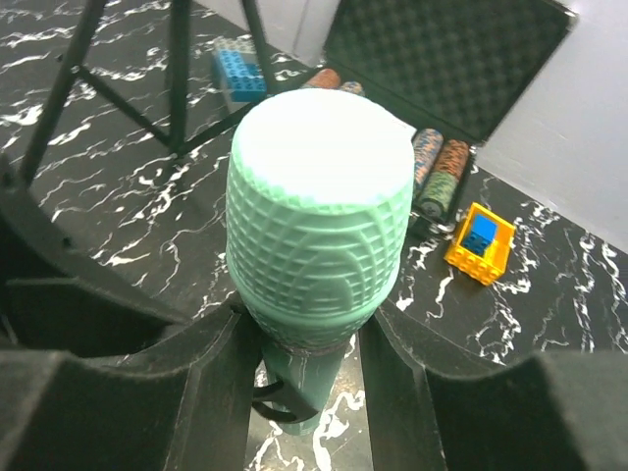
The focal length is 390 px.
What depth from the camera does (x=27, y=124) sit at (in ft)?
1.425

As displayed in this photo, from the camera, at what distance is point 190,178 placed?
0.456 metres

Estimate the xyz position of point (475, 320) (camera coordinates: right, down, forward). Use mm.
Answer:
(188, 95, 448)

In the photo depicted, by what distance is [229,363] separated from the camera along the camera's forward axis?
0.082 metres

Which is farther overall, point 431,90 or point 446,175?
point 431,90

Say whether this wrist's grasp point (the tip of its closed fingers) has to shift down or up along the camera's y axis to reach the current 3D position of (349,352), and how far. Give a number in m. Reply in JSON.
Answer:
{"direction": "down", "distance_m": 0.092}

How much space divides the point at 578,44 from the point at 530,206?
237mm

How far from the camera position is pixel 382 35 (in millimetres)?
584

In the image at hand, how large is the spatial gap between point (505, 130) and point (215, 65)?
18.24 inches

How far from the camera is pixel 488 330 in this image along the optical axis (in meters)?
0.444

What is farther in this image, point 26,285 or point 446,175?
point 446,175

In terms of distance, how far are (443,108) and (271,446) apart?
535 millimetres

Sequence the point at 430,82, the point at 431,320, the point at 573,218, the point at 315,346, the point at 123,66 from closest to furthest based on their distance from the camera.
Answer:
the point at 315,346, the point at 431,320, the point at 123,66, the point at 430,82, the point at 573,218

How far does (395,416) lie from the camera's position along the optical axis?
73mm

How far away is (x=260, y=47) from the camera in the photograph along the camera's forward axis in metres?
0.329

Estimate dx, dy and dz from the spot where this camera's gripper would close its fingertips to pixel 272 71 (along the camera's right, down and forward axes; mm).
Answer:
(-36, -170, 194)

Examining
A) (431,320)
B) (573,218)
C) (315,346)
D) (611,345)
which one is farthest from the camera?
(573,218)

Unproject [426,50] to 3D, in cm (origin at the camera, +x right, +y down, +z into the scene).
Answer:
(16.7, -28.2, 57.0)

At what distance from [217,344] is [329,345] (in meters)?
0.038

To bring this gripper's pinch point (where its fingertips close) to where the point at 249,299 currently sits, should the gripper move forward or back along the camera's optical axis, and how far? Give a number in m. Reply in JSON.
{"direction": "back", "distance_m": 0.057}

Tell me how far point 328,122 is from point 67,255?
4.40 inches

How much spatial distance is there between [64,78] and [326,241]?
1.096 feet

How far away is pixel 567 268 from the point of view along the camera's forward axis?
0.556 m

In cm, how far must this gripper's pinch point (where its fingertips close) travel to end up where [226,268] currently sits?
26.3

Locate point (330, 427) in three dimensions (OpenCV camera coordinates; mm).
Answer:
(14, 163, 331)

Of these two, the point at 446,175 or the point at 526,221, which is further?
the point at 526,221

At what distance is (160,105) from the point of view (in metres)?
0.516
